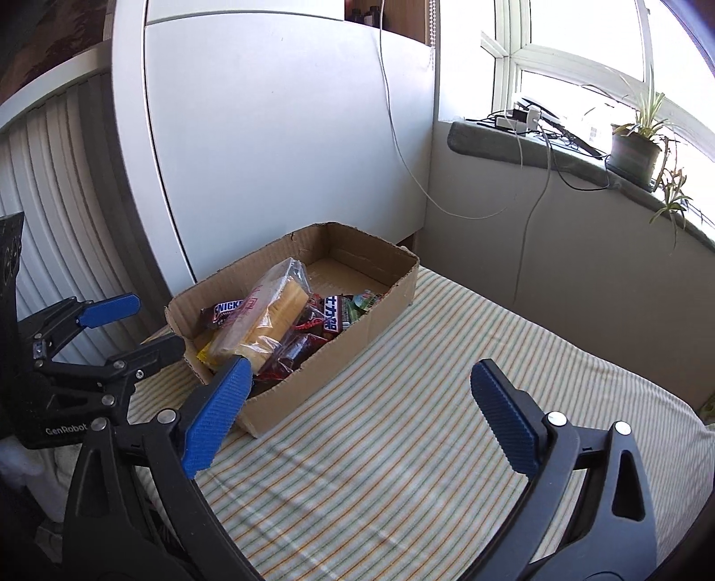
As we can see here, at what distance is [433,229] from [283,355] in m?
0.64

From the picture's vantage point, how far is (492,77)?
2.854ft

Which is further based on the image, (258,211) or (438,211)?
(438,211)

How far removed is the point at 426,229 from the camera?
78.4cm

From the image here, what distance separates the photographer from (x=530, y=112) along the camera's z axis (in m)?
0.46

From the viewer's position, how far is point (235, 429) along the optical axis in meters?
0.21

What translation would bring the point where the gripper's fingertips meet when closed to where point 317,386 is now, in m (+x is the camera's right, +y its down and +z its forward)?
(-0.040, 0.061, 0.116)

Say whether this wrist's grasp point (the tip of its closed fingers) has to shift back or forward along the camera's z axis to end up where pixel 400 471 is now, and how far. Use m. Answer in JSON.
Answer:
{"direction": "forward", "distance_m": 0.058}

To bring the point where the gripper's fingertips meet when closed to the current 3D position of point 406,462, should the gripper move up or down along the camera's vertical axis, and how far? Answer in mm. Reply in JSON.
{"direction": "down", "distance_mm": 115}

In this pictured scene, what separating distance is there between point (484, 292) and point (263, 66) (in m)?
0.73

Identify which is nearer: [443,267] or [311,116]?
[311,116]

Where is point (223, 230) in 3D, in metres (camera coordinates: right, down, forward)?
(-0.189, -0.073, 0.346)

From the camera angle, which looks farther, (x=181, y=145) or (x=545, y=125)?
(x=545, y=125)

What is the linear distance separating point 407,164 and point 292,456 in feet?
2.01

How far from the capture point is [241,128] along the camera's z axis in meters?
0.30

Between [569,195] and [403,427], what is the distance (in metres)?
0.57

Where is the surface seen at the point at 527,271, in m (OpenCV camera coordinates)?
(0.423, -0.029, 0.597)

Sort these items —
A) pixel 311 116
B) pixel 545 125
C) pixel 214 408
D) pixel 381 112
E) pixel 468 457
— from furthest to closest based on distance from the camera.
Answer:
pixel 545 125, pixel 381 112, pixel 311 116, pixel 468 457, pixel 214 408

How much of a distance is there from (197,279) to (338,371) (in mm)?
242

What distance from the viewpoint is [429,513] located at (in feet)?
0.51

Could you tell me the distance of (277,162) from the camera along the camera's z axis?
1.198ft

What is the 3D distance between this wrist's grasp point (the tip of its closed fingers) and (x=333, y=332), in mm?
157

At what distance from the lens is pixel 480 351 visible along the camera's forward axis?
28.5 centimetres

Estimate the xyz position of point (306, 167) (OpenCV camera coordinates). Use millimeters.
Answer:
(-84, -183, 408)

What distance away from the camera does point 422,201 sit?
725 mm

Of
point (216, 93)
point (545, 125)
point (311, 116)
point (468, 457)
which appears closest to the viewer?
point (468, 457)

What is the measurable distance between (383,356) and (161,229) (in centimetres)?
30.2
